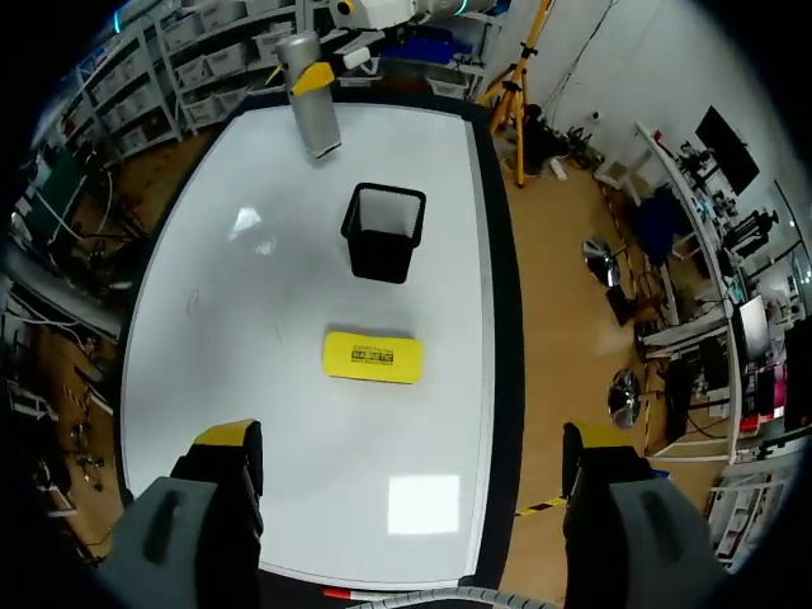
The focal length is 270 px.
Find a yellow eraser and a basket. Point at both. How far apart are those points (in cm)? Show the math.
Yellow eraser: at (353, 355), depth ≈ 28.4 cm
Basket: at (382, 229), depth ≈ 34.0 cm
Gap across the image ≈ 15.8 cm
Depth gap = 34.0 - 28.4 = 5.6 cm
Distance = √(gap across the image² + depth gap²) = √(15.8² + 5.6²) = 16.8 cm
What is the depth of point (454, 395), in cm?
31.1
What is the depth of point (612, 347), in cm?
127.6
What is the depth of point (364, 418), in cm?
28.9
